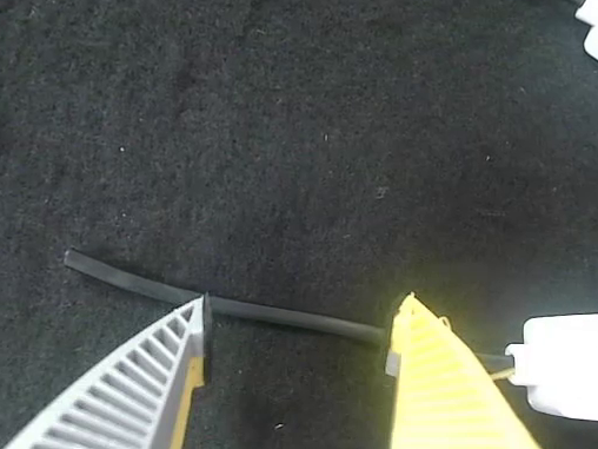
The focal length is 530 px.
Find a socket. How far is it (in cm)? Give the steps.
Pixel: (586, 364)
Opposite edges: (580, 315), (580, 418)
Apparent span = 418 - 315 = 103 px
Real span ≈ 2.8 cm
Depth = focal length * real span / apparent span = 530 * 2.8 / 103 = 14.4 cm
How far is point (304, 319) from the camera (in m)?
0.157
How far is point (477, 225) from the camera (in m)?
0.168
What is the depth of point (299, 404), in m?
0.153
